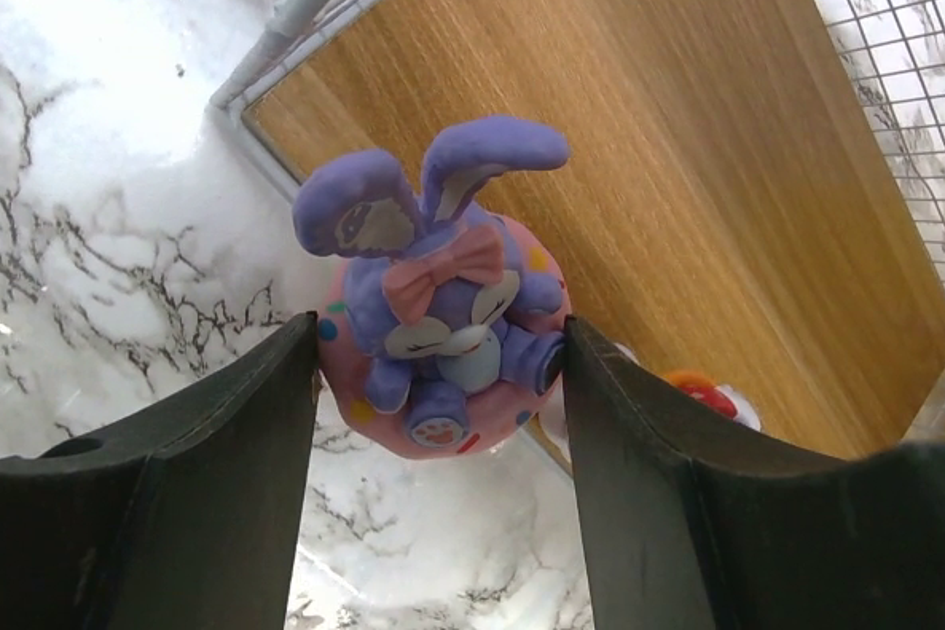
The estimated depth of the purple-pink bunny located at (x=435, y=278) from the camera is 11.8 cm.
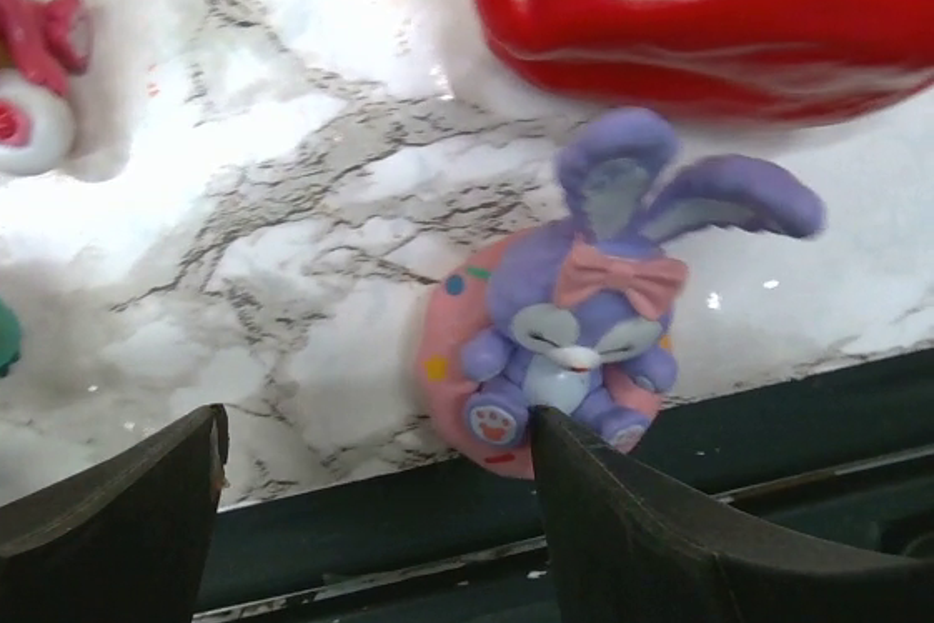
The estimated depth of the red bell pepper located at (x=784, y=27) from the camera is 10.1 cm.
